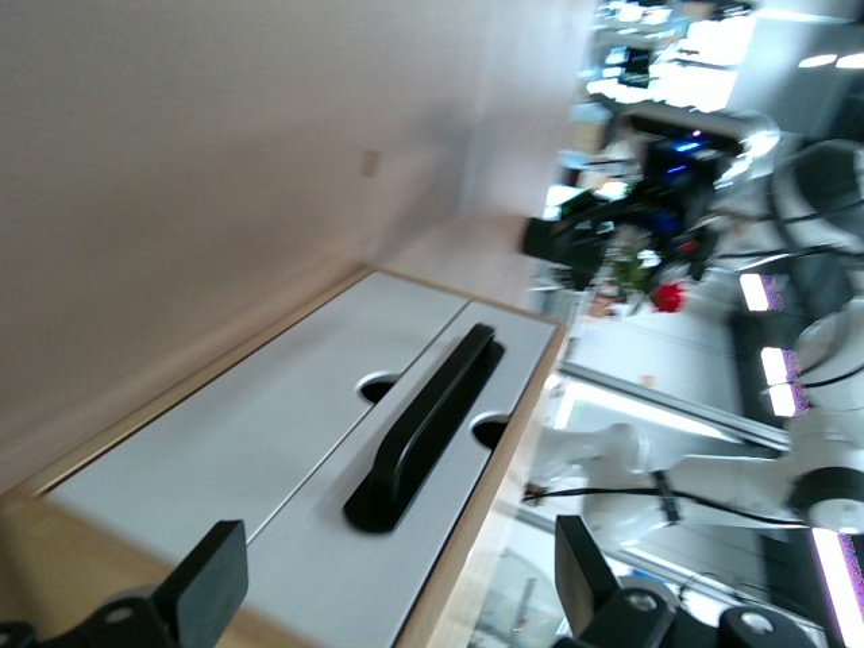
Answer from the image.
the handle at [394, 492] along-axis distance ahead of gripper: 4 in
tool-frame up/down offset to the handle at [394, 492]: down: 1 in
